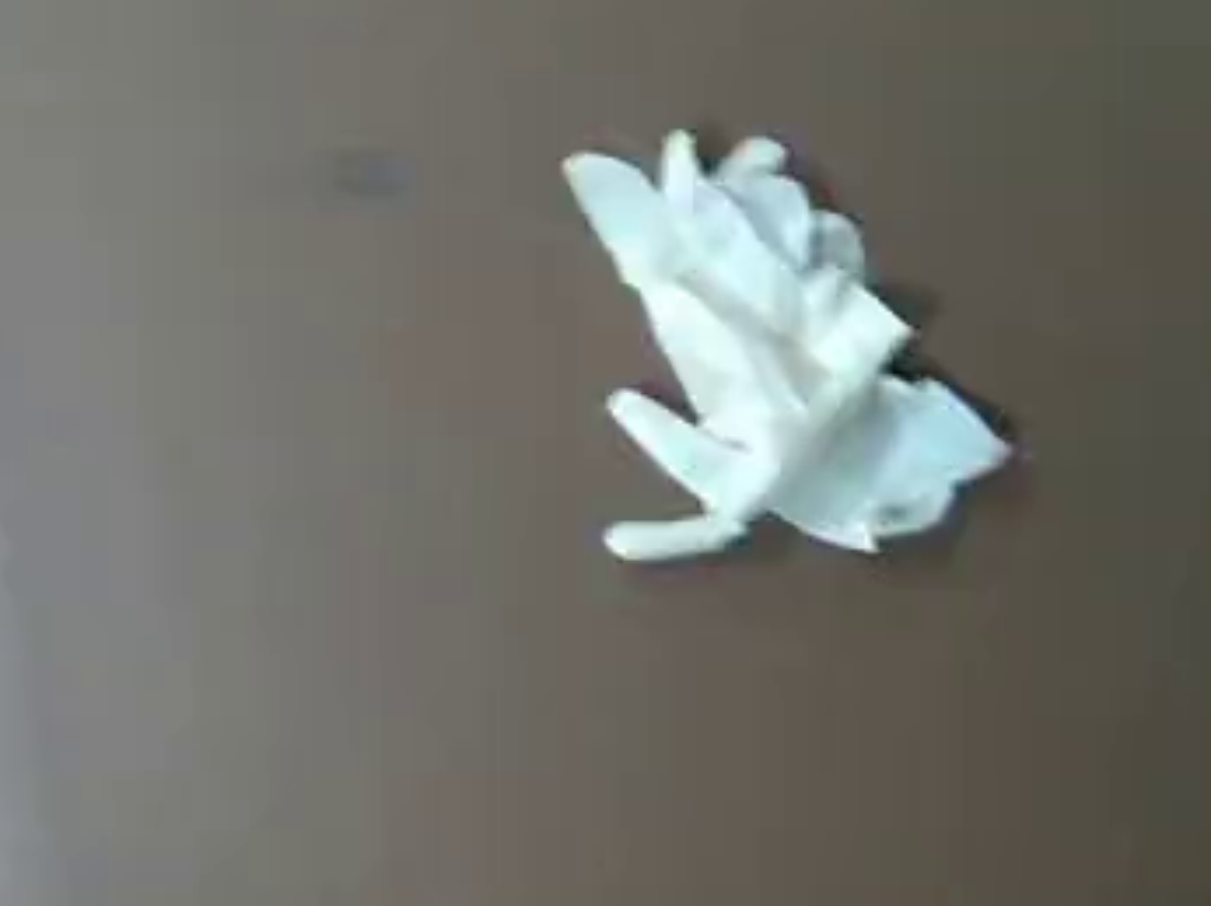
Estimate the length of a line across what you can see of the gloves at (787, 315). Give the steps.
Physical span ≈ 16.9 cm
Edges: (769, 139), (811, 535)
Span in pixels = √((811 - 769)² + (535 - 139)²) = 398 px
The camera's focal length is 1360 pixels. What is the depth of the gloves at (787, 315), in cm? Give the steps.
Depth = focal length · physical span / span in pixels = 1360 · 16.9 / 398 = 57.7 cm
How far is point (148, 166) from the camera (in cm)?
57.9
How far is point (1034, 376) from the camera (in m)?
0.58
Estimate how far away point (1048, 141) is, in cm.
56.8
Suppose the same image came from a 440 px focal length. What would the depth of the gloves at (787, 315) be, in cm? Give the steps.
Depth = focal length · physical span / span in pixels = 440 · 16.9 / 398 = 18.7 cm
